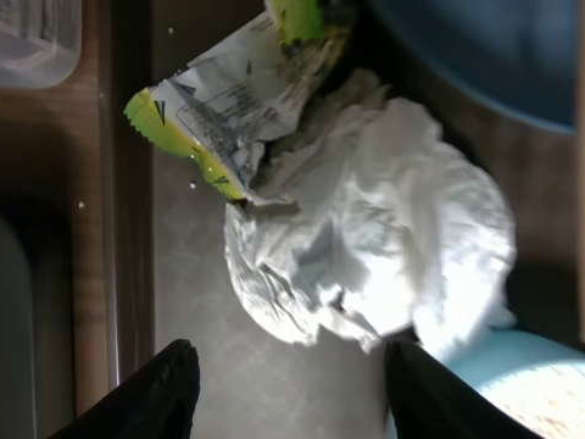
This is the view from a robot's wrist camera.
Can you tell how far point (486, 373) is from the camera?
Approx. 14.5 centimetres
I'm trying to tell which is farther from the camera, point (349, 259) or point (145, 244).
Point (145, 244)
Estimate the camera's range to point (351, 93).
Approx. 14.1 centimetres
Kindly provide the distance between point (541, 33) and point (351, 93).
Approx. 8.3 centimetres
